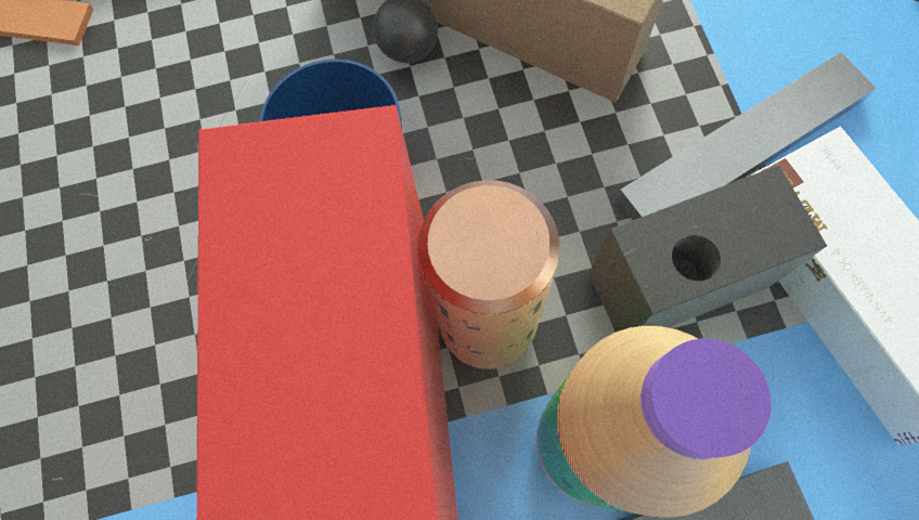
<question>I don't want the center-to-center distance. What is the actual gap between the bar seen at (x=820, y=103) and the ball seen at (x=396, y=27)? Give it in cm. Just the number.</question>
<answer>14</answer>
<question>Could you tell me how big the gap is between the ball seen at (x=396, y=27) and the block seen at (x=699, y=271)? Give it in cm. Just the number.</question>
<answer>16</answer>
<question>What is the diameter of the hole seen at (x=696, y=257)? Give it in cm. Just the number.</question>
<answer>2</answer>
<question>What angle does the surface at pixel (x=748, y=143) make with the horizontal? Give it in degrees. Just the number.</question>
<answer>0</answer>
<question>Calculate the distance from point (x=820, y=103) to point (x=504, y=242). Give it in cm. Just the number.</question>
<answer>26</answer>
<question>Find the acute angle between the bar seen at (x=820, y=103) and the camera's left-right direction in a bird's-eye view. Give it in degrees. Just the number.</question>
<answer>32</answer>
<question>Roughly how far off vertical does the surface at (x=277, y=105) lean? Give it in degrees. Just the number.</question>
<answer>5</answer>
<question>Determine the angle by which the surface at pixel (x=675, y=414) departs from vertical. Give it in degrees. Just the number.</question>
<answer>90</answer>
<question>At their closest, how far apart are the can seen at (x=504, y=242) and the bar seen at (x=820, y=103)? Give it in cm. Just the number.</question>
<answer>8</answer>
